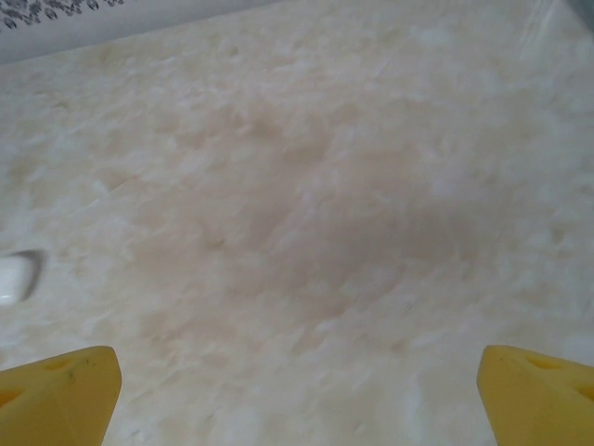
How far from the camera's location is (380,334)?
0.262 metres

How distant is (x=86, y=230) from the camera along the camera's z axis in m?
0.352

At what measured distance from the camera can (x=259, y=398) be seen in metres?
0.255

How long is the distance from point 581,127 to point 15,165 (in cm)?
57.9

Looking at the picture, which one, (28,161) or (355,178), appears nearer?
(355,178)

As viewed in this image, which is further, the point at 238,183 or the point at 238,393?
the point at 238,183

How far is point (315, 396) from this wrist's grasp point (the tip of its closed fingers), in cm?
17.7

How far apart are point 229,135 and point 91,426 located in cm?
32.9

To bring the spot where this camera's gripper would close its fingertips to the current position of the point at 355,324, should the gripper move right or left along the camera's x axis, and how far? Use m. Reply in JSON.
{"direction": "right", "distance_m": 0.042}

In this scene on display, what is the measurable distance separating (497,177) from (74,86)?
1.645ft

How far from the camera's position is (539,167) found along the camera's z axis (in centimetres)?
30.2

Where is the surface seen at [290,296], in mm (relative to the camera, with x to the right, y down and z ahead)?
(-6, 55, 286)

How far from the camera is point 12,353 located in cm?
30.4

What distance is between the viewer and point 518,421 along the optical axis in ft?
0.259

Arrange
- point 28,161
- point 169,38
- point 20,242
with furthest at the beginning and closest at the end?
point 169,38, point 28,161, point 20,242

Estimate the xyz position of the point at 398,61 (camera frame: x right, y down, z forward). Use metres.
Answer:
(0.108, -0.176, 0.388)

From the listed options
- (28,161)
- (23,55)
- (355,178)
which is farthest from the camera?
(23,55)

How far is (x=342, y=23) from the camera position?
0.434 m

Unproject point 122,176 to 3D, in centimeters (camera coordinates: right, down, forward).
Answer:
(-18.2, -5.3, 37.8)

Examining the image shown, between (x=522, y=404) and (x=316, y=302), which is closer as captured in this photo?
(x=522, y=404)

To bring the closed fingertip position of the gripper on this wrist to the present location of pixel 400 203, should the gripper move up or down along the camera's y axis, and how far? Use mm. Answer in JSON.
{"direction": "up", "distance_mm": 55}

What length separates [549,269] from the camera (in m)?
0.263

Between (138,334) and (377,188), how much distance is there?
0.233 m

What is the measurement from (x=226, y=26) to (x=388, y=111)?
259 mm

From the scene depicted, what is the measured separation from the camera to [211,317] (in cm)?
28.9

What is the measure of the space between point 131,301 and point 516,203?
1.075 feet

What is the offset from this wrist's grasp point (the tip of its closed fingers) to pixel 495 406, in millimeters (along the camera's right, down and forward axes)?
(47, 8, -6)
